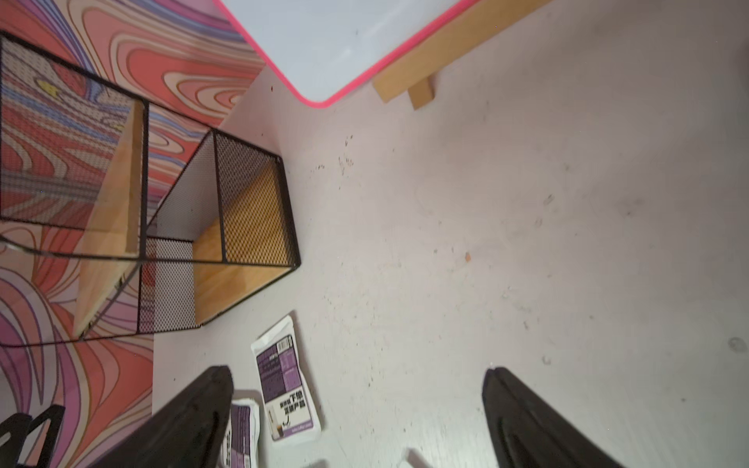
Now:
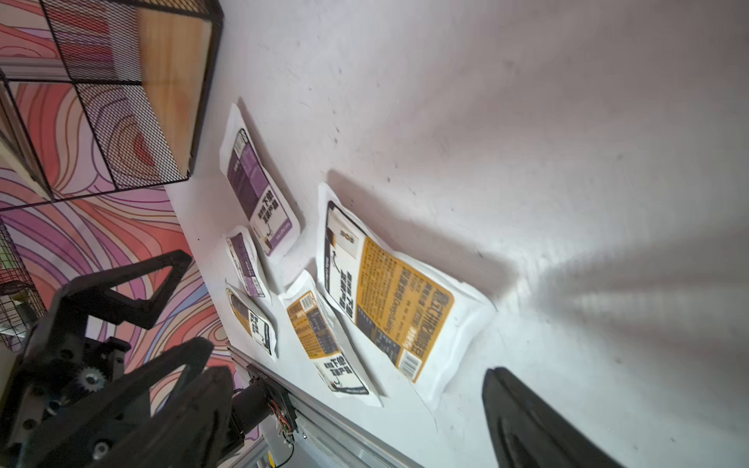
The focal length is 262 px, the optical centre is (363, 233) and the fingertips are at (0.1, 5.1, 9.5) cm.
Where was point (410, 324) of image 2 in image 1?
out of view
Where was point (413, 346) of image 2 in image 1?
out of view
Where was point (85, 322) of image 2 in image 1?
out of view
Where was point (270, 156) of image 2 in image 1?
[307, 362]
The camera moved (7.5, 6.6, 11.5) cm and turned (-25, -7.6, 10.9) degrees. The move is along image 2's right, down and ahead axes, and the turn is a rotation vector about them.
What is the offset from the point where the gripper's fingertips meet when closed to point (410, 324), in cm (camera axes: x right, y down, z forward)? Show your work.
Match in image 1: out of view, so can't triangulate
Depth ≈ 15.3 cm
Right of the camera ≈ 2.8 cm
Down from the camera ≈ 4.9 cm
Offset = (right, down, depth) - fingertips = (2.8, 4.9, 15.3) - (0.1, 5.1, 9.5) = (2.7, -0.2, 5.8) cm
Is that point where the fingertips would close? no
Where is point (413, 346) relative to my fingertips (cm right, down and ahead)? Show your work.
Match in image 1: out of view, so can't triangulate
Depth ≈ 15.9 cm
Right of the camera ≈ 3.1 cm
Down from the camera ≈ 6.4 cm
Offset = (right, down, depth) - fingertips = (3.1, 6.4, 15.9) - (0.1, 5.1, 9.5) = (3.0, 1.3, 6.4) cm
Is that point where the fingertips would close? no
